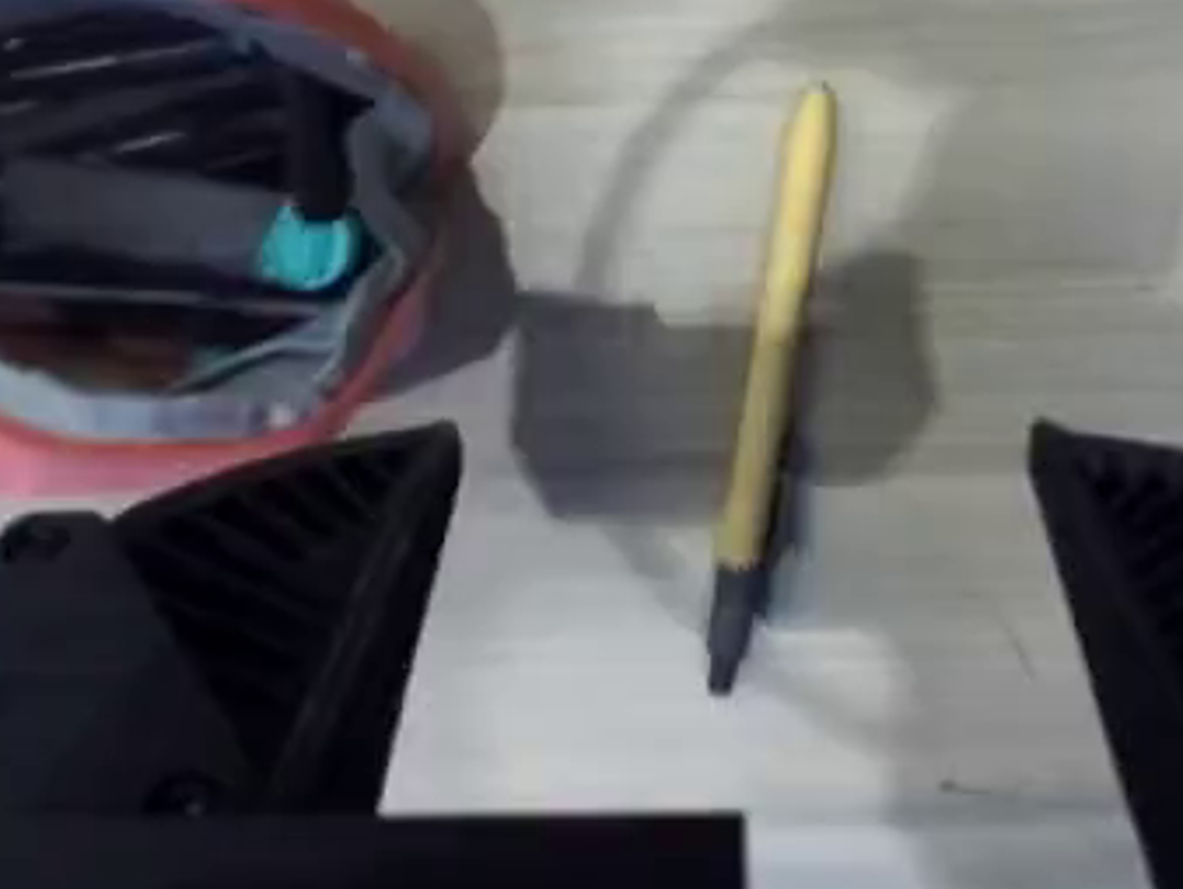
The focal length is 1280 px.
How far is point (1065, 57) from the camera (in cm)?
29.4
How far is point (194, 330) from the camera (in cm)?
28.9
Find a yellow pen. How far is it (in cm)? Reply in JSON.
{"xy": [768, 386], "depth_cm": 30.1}
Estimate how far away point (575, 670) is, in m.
0.323
